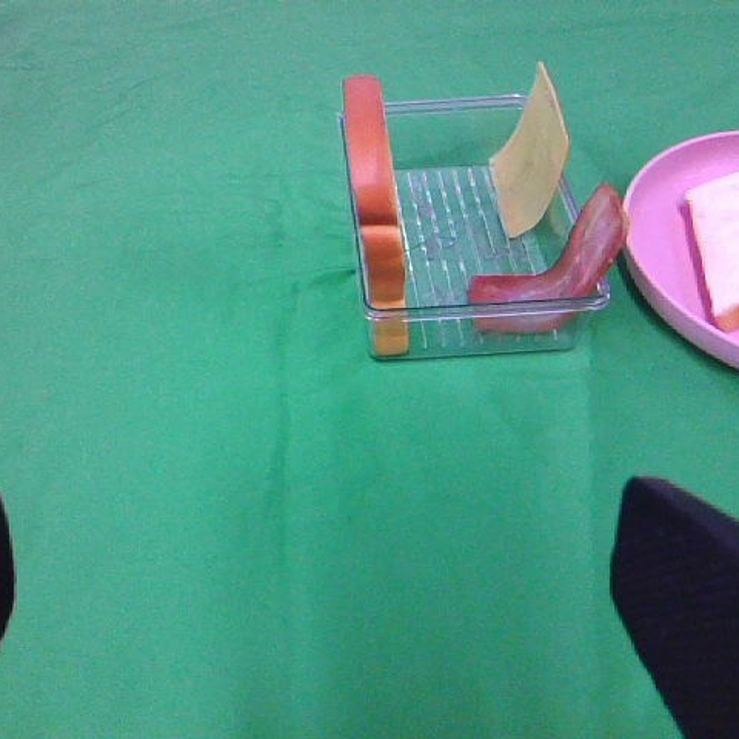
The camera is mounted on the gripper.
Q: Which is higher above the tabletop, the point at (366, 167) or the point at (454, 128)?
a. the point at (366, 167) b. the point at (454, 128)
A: a
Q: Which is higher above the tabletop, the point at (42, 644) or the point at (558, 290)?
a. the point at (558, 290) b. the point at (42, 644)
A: a
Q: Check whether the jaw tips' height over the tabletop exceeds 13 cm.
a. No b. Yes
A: b
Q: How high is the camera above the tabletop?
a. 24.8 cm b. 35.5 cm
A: b
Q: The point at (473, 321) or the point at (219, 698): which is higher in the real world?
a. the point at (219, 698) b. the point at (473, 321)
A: b
